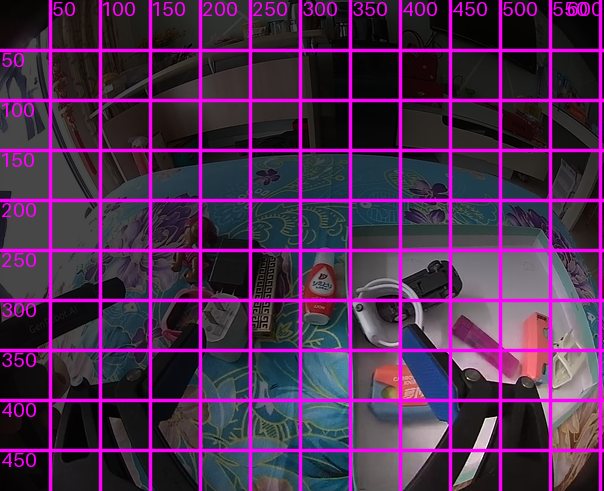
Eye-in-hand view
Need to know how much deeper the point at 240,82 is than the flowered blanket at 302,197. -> About 29.1 inches.
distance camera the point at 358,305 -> About 6.3 inches.
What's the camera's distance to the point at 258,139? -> About 48.1 inches.
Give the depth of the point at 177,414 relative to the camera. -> About 5.5 inches.
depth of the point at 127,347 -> About 7.1 inches.
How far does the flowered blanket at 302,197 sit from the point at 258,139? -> About 45.0 inches.
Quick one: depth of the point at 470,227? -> About 8.1 inches.
